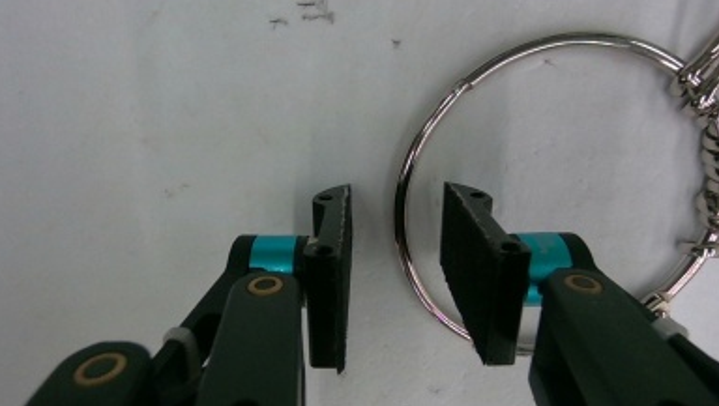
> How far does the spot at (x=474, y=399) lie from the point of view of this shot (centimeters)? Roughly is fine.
12
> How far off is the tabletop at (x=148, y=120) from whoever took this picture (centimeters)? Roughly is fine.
10
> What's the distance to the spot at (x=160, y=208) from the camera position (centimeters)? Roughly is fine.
11
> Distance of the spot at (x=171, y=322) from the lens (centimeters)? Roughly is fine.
12
